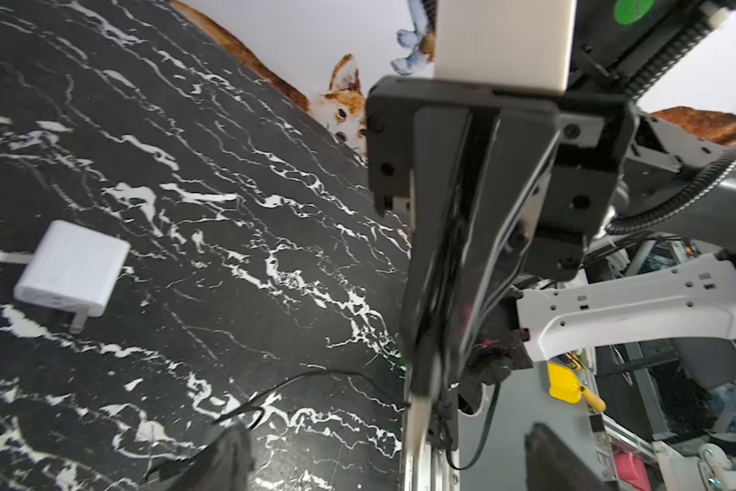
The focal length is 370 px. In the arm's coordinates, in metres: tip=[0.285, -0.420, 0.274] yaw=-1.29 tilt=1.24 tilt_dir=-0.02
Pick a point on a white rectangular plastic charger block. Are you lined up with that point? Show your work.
White rectangular plastic charger block: pixel (68, 280)
Where the gripper would land if lowered straight down: (390, 444)
Gap right in the picture: about -0.097 m
Gap up in the picture: about 0.114 m
Picture right, in the arm's axes = (cos(yaw), sin(yaw)) = (cos(-1.29), sin(-1.29)) = (0.277, -0.961)
Picture up, in the arm's axes = (-sin(yaw), cos(yaw)) = (0.961, 0.277)
Move = gap right * picture right + gap up * picture up = -0.097 * (0.277, -0.961) + 0.114 * (0.961, 0.277) = (0.083, 0.125) m
New position = tip + move = (0.285, -0.420) + (0.083, 0.125) = (0.368, -0.295) m
Distance to move = sqrt(0.083^2 + 0.125^2) = 0.150 m
Lined up (within 0.02 m)? 0.150 >= 0.02, so no
